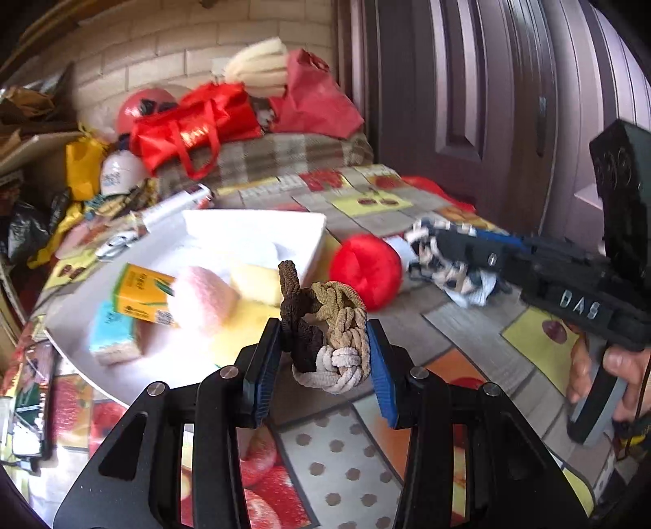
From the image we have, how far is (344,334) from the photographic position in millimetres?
110

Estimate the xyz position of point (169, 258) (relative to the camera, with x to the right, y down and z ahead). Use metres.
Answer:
(-0.221, -0.013, 0.316)

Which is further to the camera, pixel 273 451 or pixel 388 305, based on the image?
pixel 388 305

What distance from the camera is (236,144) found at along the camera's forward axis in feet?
2.17

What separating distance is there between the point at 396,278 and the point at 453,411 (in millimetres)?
147

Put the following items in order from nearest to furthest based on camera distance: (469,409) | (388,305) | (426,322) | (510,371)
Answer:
1. (469,409)
2. (510,371)
3. (426,322)
4. (388,305)

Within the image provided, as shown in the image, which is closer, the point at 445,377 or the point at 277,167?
the point at 445,377

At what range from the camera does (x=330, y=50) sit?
84.0cm

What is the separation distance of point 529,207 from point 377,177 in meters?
0.40

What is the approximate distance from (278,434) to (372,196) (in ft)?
1.60

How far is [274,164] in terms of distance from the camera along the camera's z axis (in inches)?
28.91

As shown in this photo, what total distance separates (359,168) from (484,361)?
0.62m

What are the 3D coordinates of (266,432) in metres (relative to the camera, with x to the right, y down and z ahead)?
(-0.036, 0.106, 0.132)

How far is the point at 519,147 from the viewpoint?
0.39m

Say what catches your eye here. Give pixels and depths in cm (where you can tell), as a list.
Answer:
- white tray (313, 240)
- pink plush ball (199, 298): 16.0 cm
- pale blue packet (109, 329)
- yellow-green carton (143, 292): 17.7 cm
- fruit-print tablecloth (468, 326): 20.6 cm

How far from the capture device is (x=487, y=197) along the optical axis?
64.3 centimetres

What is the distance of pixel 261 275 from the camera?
19.8 cm

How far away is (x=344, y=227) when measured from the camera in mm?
396
